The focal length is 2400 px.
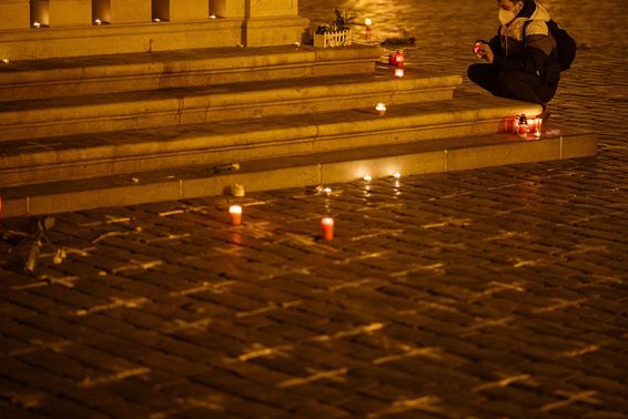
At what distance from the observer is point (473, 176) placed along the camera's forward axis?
676 inches

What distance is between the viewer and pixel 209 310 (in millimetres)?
12036

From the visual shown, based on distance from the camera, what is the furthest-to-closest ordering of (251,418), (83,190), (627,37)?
(627,37), (83,190), (251,418)

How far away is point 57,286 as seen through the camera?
41.2ft

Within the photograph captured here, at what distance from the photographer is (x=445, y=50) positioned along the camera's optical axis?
88.8 feet

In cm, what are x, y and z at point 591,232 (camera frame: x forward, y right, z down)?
(1477, 171, 14)

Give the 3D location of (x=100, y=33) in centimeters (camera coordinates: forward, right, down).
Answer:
(1830, -163, -134)

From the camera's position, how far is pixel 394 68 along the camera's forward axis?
64.8ft

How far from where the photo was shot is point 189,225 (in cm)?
1456

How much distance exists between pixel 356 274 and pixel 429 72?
6598mm

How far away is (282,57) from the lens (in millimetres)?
18716

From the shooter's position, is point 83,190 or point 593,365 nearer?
point 593,365

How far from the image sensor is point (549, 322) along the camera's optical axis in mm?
11979

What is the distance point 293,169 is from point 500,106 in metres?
2.99

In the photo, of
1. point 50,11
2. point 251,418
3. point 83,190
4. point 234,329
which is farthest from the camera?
point 50,11

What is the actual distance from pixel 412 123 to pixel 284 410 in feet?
26.8

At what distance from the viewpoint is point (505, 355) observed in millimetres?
11177

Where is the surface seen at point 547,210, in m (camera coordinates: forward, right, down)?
(15.69, 1.52, 0.00)

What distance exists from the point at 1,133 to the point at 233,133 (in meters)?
1.67

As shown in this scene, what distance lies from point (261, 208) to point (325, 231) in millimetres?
1200

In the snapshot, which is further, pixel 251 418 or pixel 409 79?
pixel 409 79

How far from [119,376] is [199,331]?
106 cm
